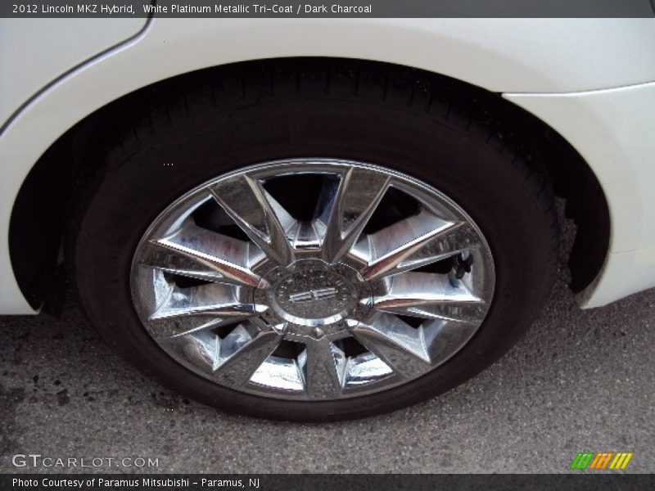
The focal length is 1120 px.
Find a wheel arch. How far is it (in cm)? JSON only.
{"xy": [103, 128], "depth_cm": 140.8}
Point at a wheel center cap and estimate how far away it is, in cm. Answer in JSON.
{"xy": [314, 293], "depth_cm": 153.0}
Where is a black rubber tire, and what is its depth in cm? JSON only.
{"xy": [314, 129], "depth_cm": 134.5}
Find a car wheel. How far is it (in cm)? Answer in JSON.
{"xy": [312, 240], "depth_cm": 146.7}
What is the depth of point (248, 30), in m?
1.246
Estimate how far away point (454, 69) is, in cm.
127.4
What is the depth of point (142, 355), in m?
1.590
